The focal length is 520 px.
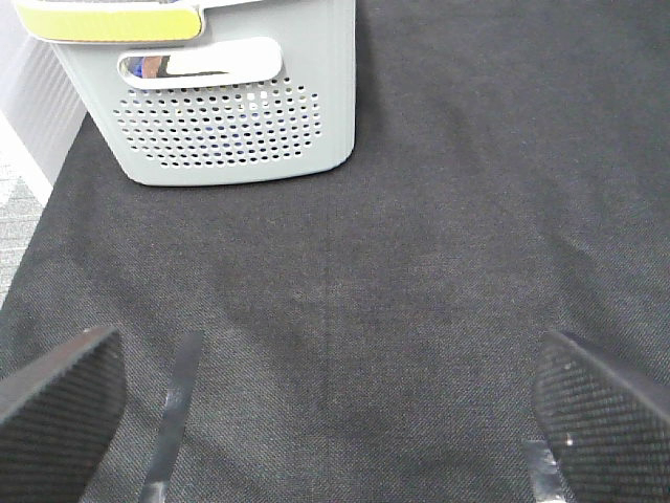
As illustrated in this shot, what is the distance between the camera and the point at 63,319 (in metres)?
0.43

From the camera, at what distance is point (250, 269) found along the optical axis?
1.464 feet

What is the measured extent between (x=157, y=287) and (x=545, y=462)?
31.9 centimetres

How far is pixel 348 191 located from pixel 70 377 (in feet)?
1.35

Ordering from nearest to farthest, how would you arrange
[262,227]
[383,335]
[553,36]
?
[383,335] → [262,227] → [553,36]

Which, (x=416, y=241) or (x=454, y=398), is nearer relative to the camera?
(x=454, y=398)

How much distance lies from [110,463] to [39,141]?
1.226ft

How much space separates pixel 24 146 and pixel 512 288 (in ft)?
1.64

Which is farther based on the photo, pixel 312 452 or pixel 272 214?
pixel 272 214

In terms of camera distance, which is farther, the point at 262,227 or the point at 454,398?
the point at 262,227

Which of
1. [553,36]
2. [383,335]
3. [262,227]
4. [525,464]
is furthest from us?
[553,36]

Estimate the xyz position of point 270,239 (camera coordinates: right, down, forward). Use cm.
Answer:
(-5.6, 1.0, 46.5)

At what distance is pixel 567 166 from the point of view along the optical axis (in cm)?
49.5

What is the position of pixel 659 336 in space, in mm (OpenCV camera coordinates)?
(237, 79, 380)

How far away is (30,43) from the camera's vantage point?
22.27 inches

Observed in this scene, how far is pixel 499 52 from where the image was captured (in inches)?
24.19

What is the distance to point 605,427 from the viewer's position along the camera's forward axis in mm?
93

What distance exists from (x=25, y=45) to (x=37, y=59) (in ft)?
0.06

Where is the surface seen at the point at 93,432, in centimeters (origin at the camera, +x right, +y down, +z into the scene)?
(-4.6, 3.9, 10.1)

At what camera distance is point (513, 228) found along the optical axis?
45.2cm

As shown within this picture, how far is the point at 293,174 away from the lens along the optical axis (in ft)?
1.66

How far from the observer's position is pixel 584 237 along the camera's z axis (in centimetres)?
44.1

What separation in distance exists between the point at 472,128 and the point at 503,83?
8.5 centimetres
